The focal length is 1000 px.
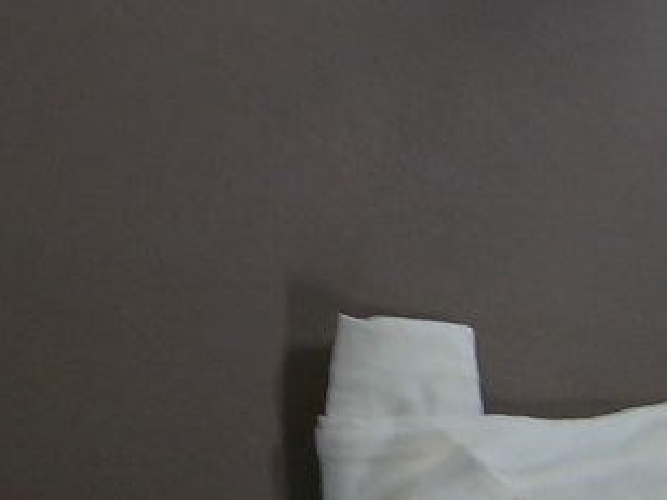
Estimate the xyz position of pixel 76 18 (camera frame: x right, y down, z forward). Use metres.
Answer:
(-0.089, -0.081, 0.342)

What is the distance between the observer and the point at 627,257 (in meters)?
0.40

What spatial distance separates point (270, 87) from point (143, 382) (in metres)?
0.12

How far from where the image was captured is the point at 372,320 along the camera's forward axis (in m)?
0.34

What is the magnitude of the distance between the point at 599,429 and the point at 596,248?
0.226ft

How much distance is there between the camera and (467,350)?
34.9 centimetres

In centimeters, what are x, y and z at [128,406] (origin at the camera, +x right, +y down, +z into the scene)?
(-6.5, 5.0, 31.7)

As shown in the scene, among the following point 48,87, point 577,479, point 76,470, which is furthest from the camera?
point 577,479

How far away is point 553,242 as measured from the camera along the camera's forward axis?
387mm

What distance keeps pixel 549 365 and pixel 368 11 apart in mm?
149

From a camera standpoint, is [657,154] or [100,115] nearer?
[100,115]

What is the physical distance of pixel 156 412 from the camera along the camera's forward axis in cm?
31.9

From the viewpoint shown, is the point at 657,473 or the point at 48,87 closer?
the point at 48,87

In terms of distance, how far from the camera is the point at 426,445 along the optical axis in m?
0.34

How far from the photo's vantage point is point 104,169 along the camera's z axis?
33.3 cm

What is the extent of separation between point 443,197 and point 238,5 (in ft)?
0.34

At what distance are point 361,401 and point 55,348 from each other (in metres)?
0.10

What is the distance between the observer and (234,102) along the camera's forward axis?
35.5 cm

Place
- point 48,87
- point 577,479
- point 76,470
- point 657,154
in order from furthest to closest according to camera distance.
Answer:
point 657,154
point 577,479
point 48,87
point 76,470

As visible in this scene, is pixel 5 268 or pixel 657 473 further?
pixel 657 473

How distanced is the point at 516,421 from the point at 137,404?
13.1 centimetres

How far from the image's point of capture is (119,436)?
31.4cm

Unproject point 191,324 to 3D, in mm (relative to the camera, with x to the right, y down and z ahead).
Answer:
(-47, 25, 330)
